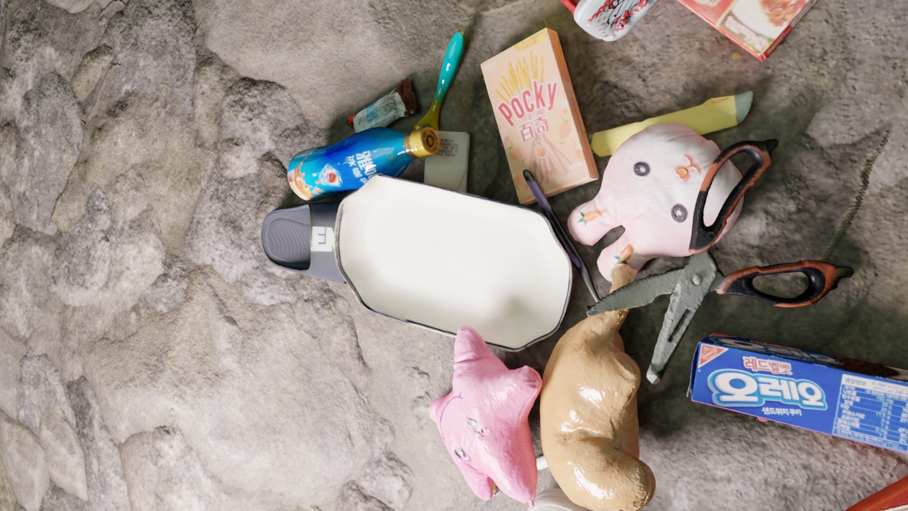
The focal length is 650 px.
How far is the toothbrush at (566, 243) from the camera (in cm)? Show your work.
Opposite edges: (525, 170), (600, 300)
Physical size across the view ~ 14.8 cm
Size in the image = sqrt((600 - 525)**2 + (300 - 170)**2) = 150 px
Distance from the camera = focal length * physical size / size in the image = 650 * 14.8 / 150 = 64.1 cm
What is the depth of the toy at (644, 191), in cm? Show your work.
Opposite edges: (701, 135), (602, 276)
Physical size across the view ~ 15.8 cm
Size in the image = sqrt((701 - 602)**2 + (276 - 135)**2) = 172 px
Distance from the camera = focal length * physical size / size in the image = 650 * 15.8 / 172 = 59.7 cm
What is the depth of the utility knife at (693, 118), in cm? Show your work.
Opposite edges: (590, 145), (751, 105)
Physical size across the view ~ 15.4 cm
Size in the image = sqrt((751 - 590)**2 + (145 - 105)**2) = 166 px
Distance from the camera = focal length * physical size / size in the image = 650 * 15.4 / 166 = 60.3 cm
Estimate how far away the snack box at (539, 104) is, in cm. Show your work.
Opposite edges: (516, 44), (560, 193)
Physical size across the view ~ 15.7 cm
Size in the image = sqrt((560 - 516)**2 + (193 - 44)**2) = 155 px
Distance from the camera = focal length * physical size / size in the image = 650 * 15.7 / 155 = 65.8 cm
